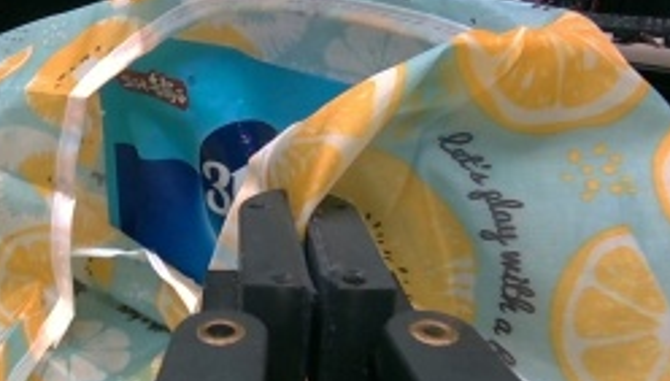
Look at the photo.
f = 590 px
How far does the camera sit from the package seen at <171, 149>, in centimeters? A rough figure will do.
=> I'd estimate 23 cm.
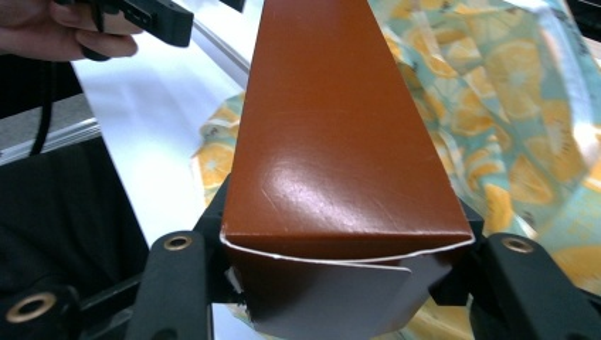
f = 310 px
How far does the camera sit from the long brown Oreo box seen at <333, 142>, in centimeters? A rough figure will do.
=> I'd estimate 8 cm.
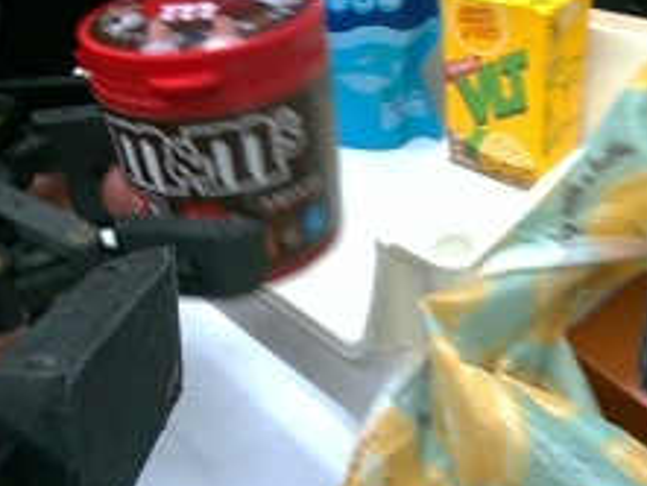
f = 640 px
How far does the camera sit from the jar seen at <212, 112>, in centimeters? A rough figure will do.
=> I'd estimate 16 cm.
